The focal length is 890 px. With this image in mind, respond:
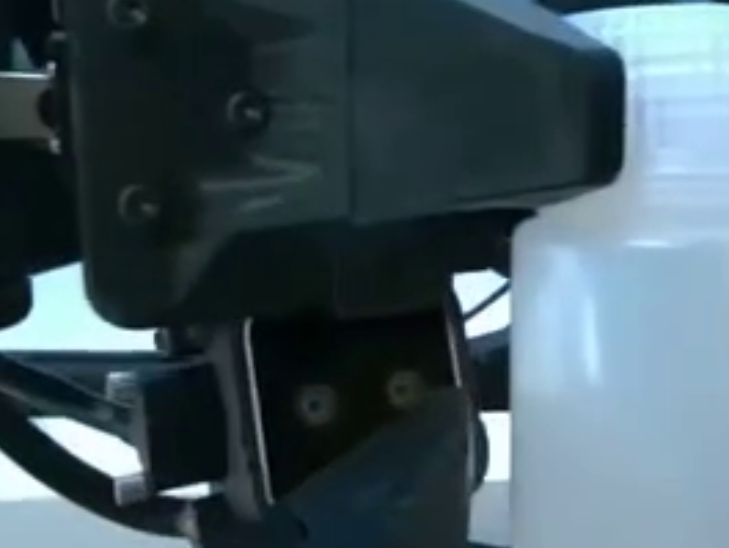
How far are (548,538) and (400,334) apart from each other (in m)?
0.057

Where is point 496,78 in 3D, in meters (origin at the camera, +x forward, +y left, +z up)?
(0.101, -0.015, 0.022)

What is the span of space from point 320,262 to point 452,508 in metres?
0.058

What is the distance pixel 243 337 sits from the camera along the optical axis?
0.157 m

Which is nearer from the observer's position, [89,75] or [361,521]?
[361,521]

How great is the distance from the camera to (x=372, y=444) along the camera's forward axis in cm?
8.9

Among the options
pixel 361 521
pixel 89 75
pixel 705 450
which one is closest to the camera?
pixel 361 521

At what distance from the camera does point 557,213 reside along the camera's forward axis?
103mm

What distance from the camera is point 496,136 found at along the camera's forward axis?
0.102 metres

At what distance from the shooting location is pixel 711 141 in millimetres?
94

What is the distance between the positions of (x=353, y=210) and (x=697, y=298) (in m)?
0.048

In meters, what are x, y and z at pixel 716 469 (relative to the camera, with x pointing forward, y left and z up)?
(0.097, -0.040, -0.023)

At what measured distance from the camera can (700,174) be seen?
9.4cm

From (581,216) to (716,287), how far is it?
0.017 meters

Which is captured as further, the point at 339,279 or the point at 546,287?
the point at 339,279

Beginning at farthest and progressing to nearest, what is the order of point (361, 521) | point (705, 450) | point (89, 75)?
1. point (89, 75)
2. point (705, 450)
3. point (361, 521)

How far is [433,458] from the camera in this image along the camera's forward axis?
0.085 metres

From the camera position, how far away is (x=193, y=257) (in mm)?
139

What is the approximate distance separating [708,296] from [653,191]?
0.044 feet

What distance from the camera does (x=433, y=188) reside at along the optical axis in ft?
0.364

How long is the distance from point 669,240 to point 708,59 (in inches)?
0.82

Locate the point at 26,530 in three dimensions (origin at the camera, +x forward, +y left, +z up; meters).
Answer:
(3.167, 1.049, -0.819)
